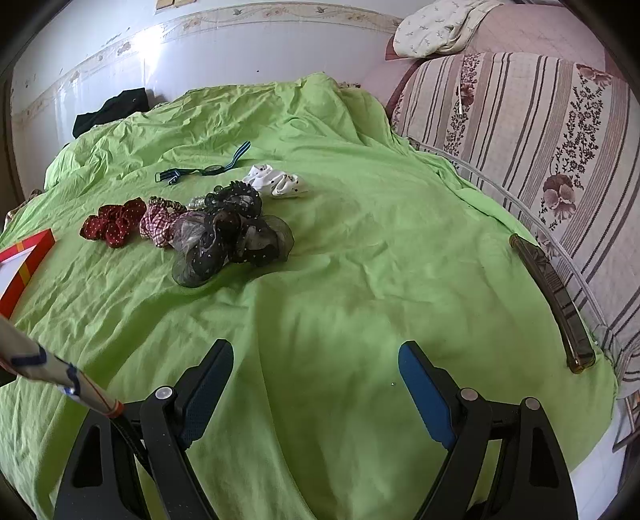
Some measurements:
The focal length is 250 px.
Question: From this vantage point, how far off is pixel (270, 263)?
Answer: 21.2 centimetres.

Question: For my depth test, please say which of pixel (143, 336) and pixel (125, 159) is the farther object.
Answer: Pixel (125, 159).

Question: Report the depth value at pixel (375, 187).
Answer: 33.8 centimetres.

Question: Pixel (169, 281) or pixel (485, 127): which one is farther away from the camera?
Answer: Pixel (485, 127).

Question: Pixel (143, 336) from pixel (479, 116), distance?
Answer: 52.8 centimetres.

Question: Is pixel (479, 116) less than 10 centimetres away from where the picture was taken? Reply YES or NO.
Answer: NO.

